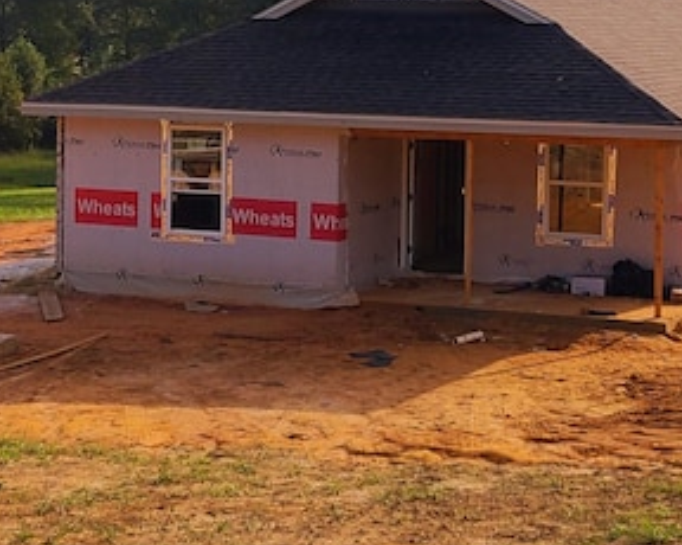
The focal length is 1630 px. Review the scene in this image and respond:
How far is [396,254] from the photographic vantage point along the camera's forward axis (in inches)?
876

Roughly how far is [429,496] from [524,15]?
40.7 feet

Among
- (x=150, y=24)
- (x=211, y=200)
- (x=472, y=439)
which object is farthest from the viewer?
(x=150, y=24)

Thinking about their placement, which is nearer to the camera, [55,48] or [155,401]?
[155,401]

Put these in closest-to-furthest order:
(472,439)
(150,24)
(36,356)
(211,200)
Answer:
(472,439)
(36,356)
(211,200)
(150,24)

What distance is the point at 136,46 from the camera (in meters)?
77.7

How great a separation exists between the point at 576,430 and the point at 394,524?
473cm

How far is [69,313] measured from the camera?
20666 millimetres

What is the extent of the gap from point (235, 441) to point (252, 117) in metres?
7.32

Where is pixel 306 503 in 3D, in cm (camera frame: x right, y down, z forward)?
(-23, 154, 1094)

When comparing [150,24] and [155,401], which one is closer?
[155,401]

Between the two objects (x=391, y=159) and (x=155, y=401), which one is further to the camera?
(x=391, y=159)

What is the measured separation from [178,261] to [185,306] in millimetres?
806

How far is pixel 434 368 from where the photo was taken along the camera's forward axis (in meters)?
17.4

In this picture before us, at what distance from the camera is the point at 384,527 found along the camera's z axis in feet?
33.4

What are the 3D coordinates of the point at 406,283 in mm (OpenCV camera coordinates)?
(875, 141, 21850)

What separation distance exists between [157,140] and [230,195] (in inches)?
51.6

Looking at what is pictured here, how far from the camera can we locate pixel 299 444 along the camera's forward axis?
13.9m

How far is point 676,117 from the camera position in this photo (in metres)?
18.6

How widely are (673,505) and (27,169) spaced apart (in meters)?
48.6

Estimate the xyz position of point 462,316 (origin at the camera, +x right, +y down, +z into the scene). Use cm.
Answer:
(149, 53, 1983)

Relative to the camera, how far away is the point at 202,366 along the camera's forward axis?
17.5m

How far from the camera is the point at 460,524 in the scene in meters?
10.2
